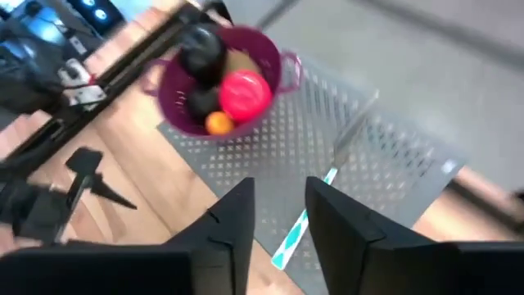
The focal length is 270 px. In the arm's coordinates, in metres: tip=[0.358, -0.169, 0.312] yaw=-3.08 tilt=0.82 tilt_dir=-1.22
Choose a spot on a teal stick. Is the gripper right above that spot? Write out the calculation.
Teal stick: pixel (296, 231)
Going straight down, the gripper lands at: (323, 237)
Error right in the picture ≈ -0.028 m
Error up in the picture ≈ 0.007 m
Picture right, in the arm's axes = (cos(yaw), sin(yaw)) = (cos(-3.08), sin(-3.08)) = (-0.998, -0.062)
Picture up, in the arm's axes = (-sin(yaw), cos(yaw)) = (0.062, -0.998)
Move = error right × picture right + error up × picture up = -0.028 × (-0.998, -0.062) + 0.007 × (0.062, -0.998) = (0.028, -0.005) m
New position = tip + move = (0.358, -0.169) + (0.028, -0.005) = (0.386, -0.174) m
Length of the move = √(0.028² + (-0.005)²) = 0.028 m
Lined up (within 0.02 m)? 0.028 ≥ 0.02, so no
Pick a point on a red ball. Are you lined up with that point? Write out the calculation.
Red ball: pixel (244, 93)
Going straight down, the gripper lands at: (323, 237)
Error right in the picture ≈ -0.060 m
Error up in the picture ≈ 0.135 m
Picture right, in the arm's axes = (cos(yaw), sin(yaw)) = (cos(-3.08), sin(-3.08)) = (-0.998, -0.062)
Picture up, in the arm's axes = (-sin(yaw), cos(yaw)) = (0.062, -0.998)
Move = error right × picture right + error up × picture up = -0.060 × (-0.998, -0.062) + 0.135 × (0.062, -0.998) = (0.068, -0.131) m
New position = tip + move = (0.358, -0.169) + (0.068, -0.131) = (0.426, -0.300) m
Length of the move = √(0.068² + (-0.131)²) = 0.148 m
Lined up (within 0.02 m)? 0.148 ≥ 0.02, so no
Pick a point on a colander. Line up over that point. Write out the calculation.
Colander: pixel (278, 74)
Going straight down, the gripper lands at: (323, 237)
Error right in the picture ≈ -0.027 m
Error up in the picture ≈ 0.167 m
Picture right, in the arm's axes = (cos(yaw), sin(yaw)) = (cos(-3.08), sin(-3.08)) = (-0.998, -0.062)
Picture up, in the arm's axes = (-sin(yaw), cos(yaw)) = (0.062, -0.998)
Move = error right × picture right + error up × picture up = -0.027 × (-0.998, -0.062) + 0.167 × (0.062, -0.998) = (0.037, -0.165) m
New position = tip + move = (0.358, -0.169) + (0.037, -0.165) = (0.395, -0.334) m
Length of the move = √(0.037² + (-0.165)²) = 0.169 m
Already lined up (within 0.02 m)? 0.169 ≥ 0.02, so no
